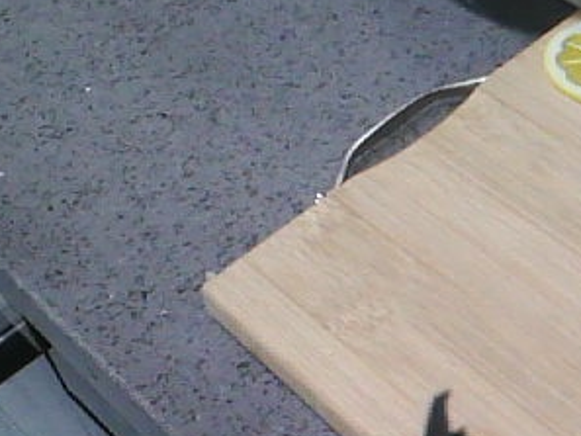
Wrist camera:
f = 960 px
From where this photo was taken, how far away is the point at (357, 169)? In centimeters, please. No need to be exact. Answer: approx. 41 centimeters
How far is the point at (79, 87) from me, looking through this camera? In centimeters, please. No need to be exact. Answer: approx. 47 centimeters
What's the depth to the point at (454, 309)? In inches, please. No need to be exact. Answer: approx. 13 inches
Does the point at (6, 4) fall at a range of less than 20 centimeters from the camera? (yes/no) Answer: no
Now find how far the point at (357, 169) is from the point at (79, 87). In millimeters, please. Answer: approx. 143 millimeters
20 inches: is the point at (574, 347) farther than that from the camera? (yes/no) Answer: no
